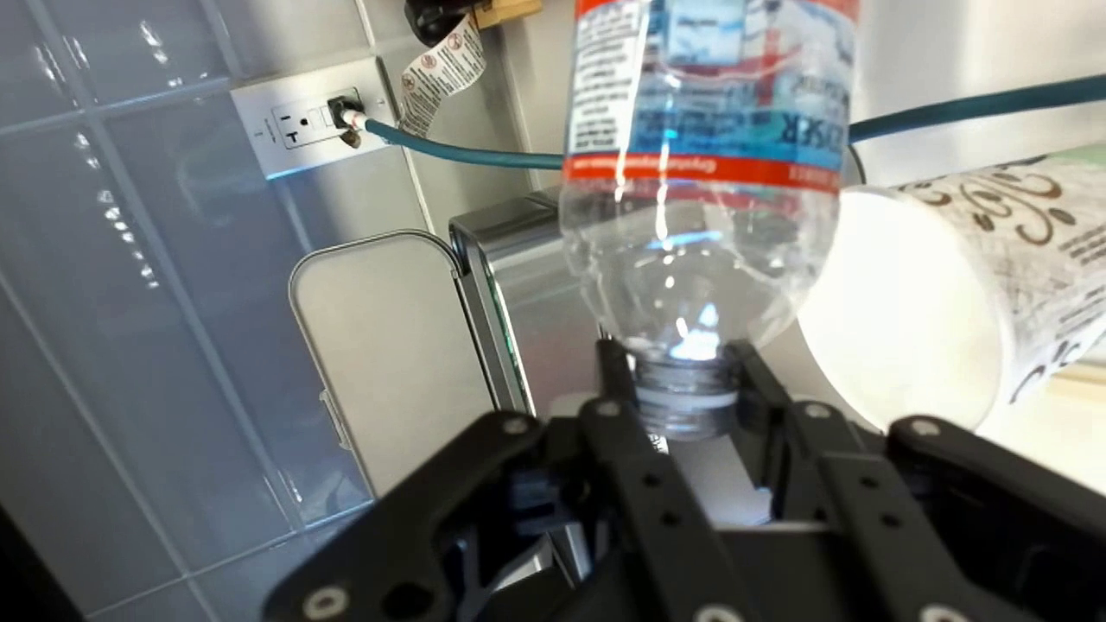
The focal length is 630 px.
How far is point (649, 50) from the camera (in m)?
0.13
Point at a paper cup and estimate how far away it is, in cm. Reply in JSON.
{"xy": [954, 307], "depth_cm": 18.1}
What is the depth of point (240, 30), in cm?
46.0
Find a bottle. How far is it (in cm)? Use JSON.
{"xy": [708, 117], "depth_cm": 13.0}
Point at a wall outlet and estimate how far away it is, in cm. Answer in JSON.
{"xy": [294, 132], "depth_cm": 48.8}
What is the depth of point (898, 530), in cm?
8.6
